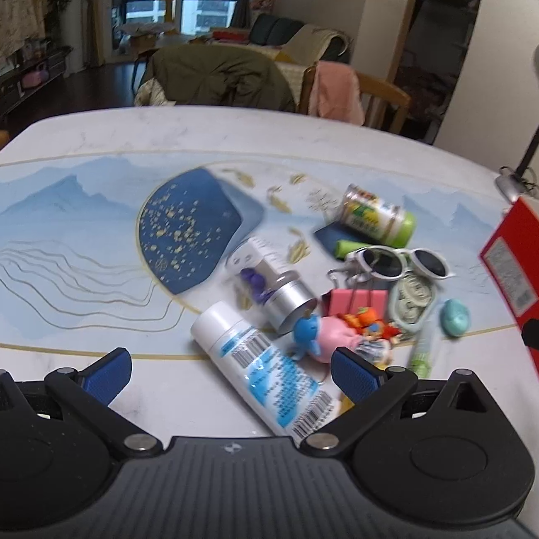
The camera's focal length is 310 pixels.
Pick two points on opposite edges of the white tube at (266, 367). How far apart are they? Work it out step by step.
Physical span ≈ 3.7 cm
Opposite edges: (241, 396), (281, 351)
Span in the image = √((281 − 241)² + (396 − 351)²) = 60 px
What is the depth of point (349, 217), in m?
0.294
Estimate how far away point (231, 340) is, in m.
0.187
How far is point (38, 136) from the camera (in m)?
0.414
